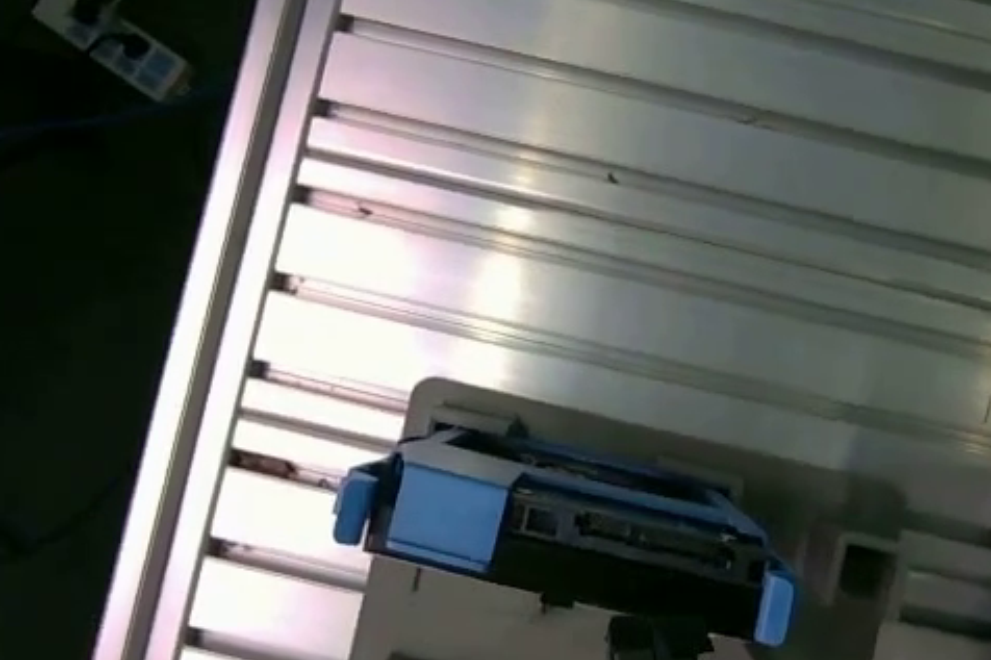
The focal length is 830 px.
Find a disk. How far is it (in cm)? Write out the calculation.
Position in the image: (565, 525)
Opposite edges: (347, 474), (795, 579)
Apparent span = sqrt((795 - 347)**2 + (579 - 474)**2) = 460 px
True span ~ 11.0 cm
Distance = focal length * true span / apparent span = 830 * 11.0 / 460 = 19.8 cm
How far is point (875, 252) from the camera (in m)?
0.367
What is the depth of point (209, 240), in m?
0.363
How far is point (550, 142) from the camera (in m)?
0.368
